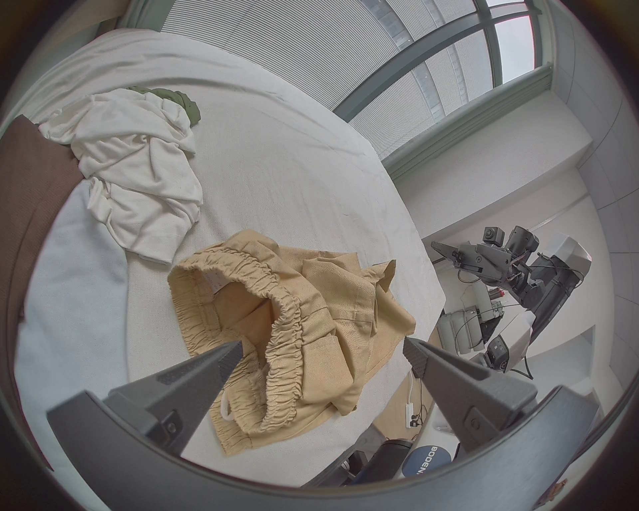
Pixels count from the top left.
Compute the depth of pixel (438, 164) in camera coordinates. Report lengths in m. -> 1.553
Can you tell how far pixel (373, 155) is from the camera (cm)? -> 110.8
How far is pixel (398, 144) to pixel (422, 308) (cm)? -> 162.5
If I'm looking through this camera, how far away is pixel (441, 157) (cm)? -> 150.9
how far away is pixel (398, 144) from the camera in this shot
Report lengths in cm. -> 145.3
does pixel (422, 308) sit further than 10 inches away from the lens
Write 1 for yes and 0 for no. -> 1
